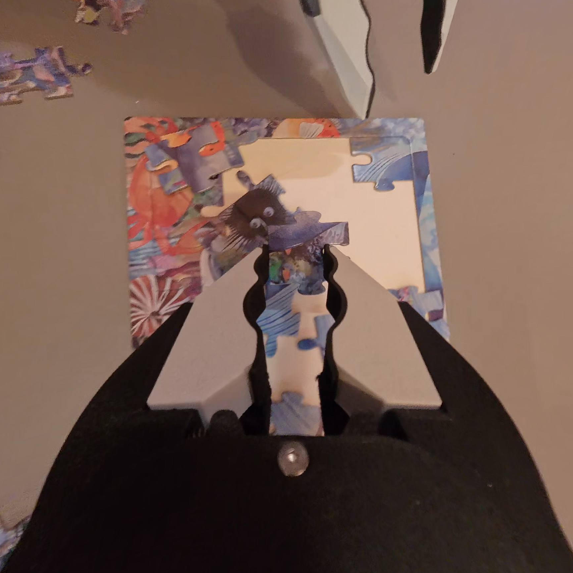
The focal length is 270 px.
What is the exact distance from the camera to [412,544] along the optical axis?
0.041 meters

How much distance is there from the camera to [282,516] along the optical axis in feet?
0.146

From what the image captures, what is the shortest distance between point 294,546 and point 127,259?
7.09 inches

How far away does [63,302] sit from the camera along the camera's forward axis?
174mm

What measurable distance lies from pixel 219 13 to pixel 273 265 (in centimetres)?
19.0

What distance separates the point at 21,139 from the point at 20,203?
42mm

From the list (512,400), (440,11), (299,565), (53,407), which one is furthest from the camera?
(512,400)

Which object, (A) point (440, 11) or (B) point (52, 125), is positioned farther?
(B) point (52, 125)

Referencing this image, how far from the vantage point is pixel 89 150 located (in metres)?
0.177

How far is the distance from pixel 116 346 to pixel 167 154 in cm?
13.0

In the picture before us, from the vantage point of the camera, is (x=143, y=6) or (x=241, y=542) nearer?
(x=241, y=542)

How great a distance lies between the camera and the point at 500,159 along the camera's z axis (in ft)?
0.665

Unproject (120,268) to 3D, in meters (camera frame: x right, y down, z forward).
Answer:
(-0.106, -0.013, 0.177)

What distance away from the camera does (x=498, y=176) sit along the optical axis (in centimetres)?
20.2

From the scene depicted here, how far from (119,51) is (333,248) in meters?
0.205

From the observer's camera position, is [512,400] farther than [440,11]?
Yes

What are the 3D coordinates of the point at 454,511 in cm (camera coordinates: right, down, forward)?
(2.7, 3.6, 4.4)

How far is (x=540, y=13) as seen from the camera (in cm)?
21.0

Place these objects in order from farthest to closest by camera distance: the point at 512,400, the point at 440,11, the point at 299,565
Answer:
the point at 512,400
the point at 440,11
the point at 299,565

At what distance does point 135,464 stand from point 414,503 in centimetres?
5.1

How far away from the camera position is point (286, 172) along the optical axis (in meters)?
0.188

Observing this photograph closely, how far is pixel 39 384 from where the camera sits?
17.1cm

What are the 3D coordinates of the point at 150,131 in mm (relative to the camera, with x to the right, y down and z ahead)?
(-92, -107, 181)
